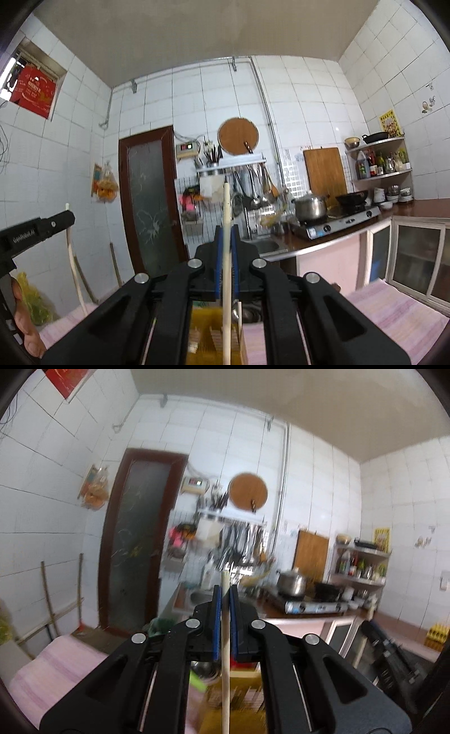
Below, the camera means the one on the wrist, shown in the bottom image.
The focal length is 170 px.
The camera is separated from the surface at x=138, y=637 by six centimetres.
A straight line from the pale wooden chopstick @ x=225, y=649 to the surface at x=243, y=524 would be one hundred forty-one centimetres long.
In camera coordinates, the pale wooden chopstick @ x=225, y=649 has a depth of ten centimetres.
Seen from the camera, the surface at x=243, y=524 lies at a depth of one hundred forty-seven centimetres.
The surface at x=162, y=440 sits one hundred thirty-seven centimetres from the camera.
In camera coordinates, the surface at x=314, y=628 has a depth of one hundred thirteen centimetres.
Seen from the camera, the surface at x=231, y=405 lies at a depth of one hundred forty-five centimetres.
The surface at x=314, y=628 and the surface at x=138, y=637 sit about one hundred forty-three centimetres from each other.
